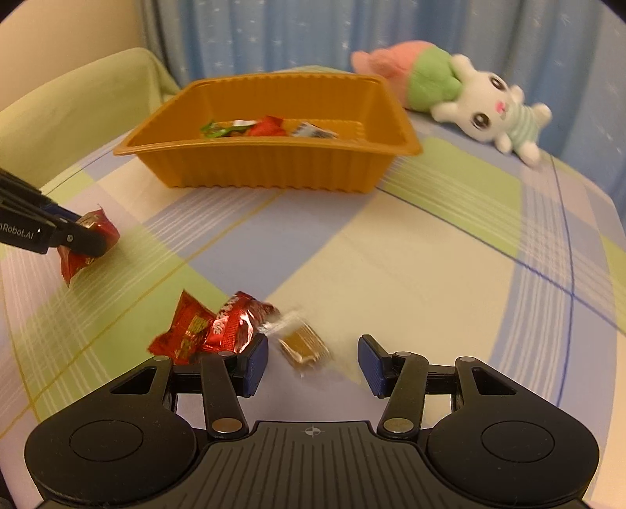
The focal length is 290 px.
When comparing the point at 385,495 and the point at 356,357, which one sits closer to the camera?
the point at 385,495

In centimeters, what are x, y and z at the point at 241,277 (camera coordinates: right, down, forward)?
(-5.0, 0.4, 20.5)

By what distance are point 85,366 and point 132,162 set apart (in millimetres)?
278

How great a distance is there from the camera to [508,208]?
27.0 centimetres

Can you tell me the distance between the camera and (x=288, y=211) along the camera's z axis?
25.1 centimetres

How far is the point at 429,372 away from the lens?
0.284ft

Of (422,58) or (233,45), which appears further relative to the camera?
(233,45)

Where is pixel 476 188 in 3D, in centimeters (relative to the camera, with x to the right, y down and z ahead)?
(18.7, -9.5, 28.9)

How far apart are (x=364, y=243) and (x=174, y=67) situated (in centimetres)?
135.2

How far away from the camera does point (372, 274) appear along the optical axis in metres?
0.21

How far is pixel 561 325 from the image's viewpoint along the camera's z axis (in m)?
0.18

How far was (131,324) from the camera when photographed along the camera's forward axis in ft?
0.57

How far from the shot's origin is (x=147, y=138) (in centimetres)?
24.7

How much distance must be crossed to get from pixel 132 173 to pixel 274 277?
24.9cm

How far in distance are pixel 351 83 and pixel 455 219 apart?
226mm

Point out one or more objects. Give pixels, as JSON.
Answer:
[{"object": "slippery clear-wrapped sweet", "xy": [303, 345]}]

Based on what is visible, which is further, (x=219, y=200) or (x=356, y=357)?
(x=219, y=200)

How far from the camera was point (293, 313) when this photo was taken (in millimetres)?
188
